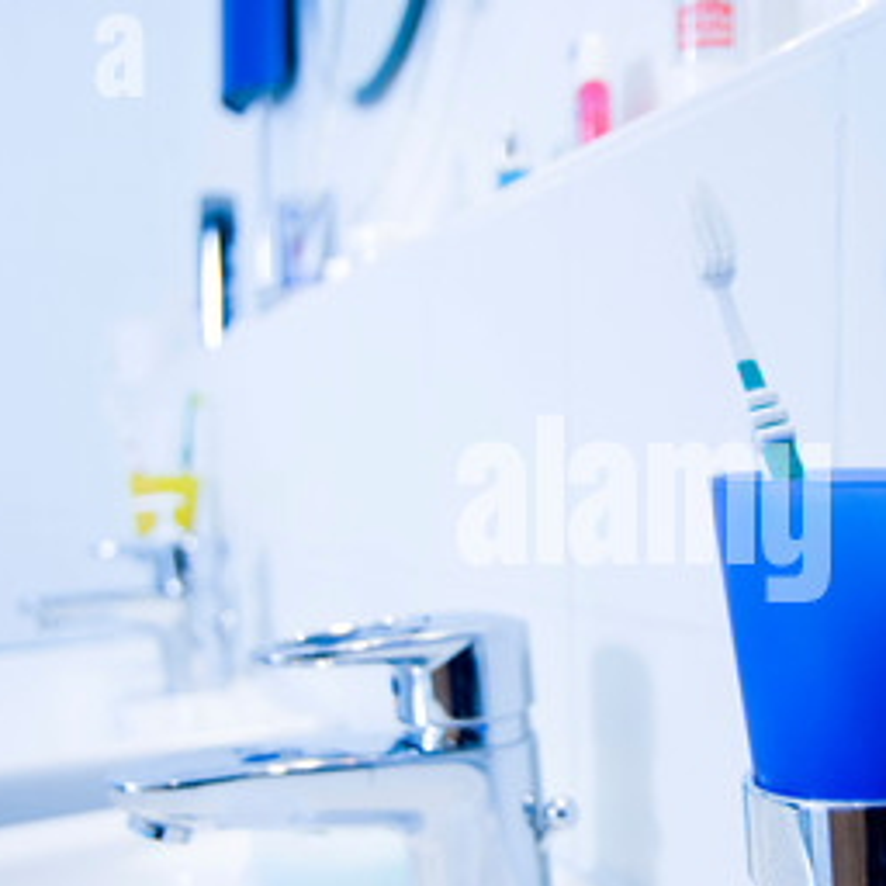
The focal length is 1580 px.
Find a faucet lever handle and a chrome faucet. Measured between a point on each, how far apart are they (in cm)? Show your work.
Faucet lever handle: pixel (427, 662), depth ≈ 57.5 cm
Chrome faucet: pixel (403, 783), depth ≈ 57.3 cm
Difference across the image ≈ 4.5 cm
Depth difference = 57.5 - 57.3 = 0.2 cm
Total distance = √(difference across the image² + depth difference²) = √(4.5² + 0.2²) = 4.5 cm
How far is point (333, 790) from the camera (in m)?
0.563
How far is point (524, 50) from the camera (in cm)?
75.0
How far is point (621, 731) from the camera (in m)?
0.622
